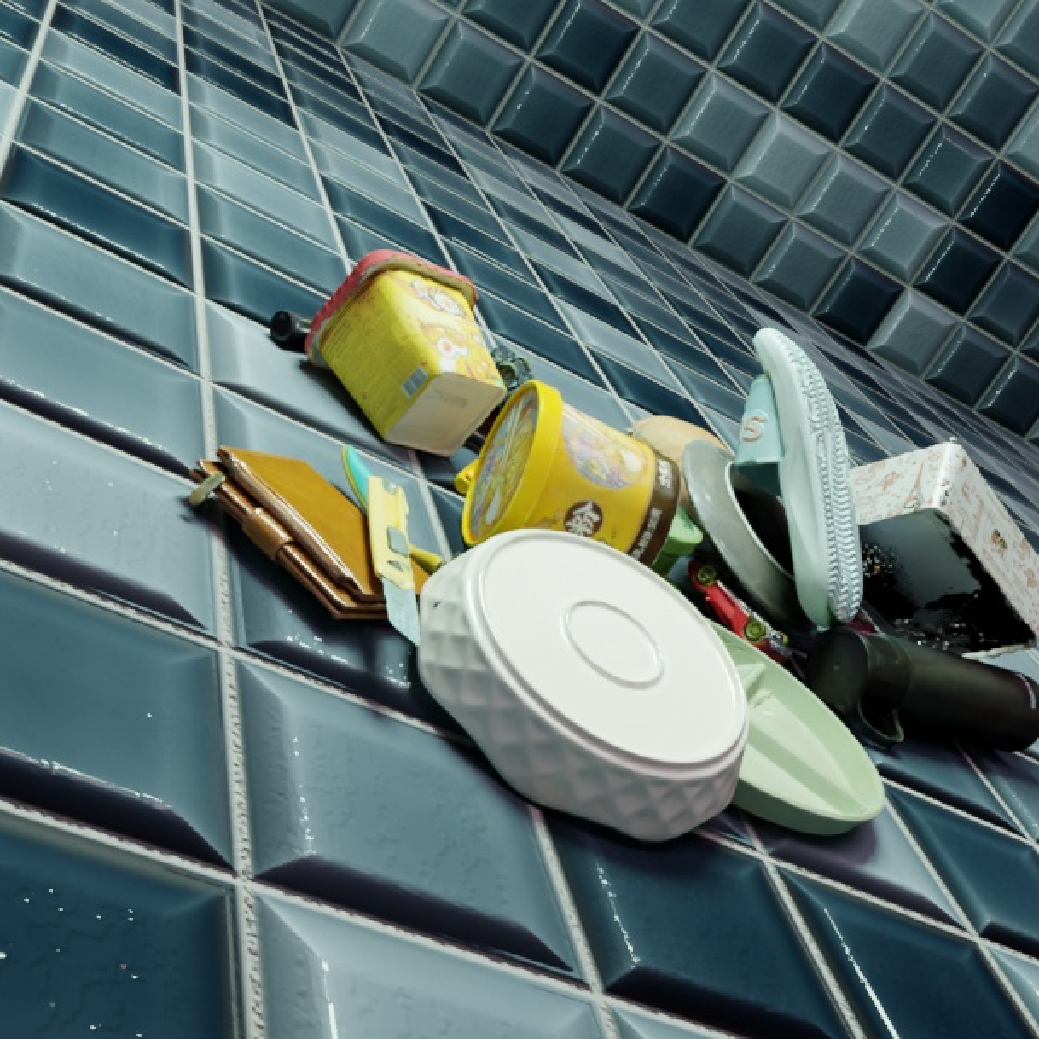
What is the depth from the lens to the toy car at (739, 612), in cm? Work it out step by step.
Edges: (688, 567), (788, 660)
Real size across the view ≈ 10.3 cm
Size in pixels = √((788 − 688)² + (660 − 567)²) = 137 px
Focal length ≈ 1570 px
Distance from the camera = focal length × real size / size in pixels = 1570 × 10.3 / 137 = 118.0 cm
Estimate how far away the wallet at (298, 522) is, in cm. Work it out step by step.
Edges: (198, 463), (387, 614)
Real size across the view ≈ 13.5 cm
Size in pixels = √((387 − 198)² + (614 − 463)²) = 242 px
Distance from the camera = focal length × real size / size in pixels = 1570 × 13.5 / 242 = 87.6 cm
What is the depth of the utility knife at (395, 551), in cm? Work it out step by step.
Edges: (383, 477), (401, 635)
Real size across the view ≈ 8.8 cm
Size in pixels = √((401 − 383)² + (635 − 477)²) = 159 px
Distance from the camera = focal length × real size / size in pixels = 1570 × 8.8 / 159 = 86.9 cm
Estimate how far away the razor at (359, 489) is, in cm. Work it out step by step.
Edges: (340, 451), (434, 572)
Real size across the view ≈ 9.5 cm
Size in pixels = √((434 − 340)² + (572 − 451)²) = 153 px
Distance from the camera = focal length × real size / size in pixels = 1570 × 9.5 / 153 = 97.5 cm
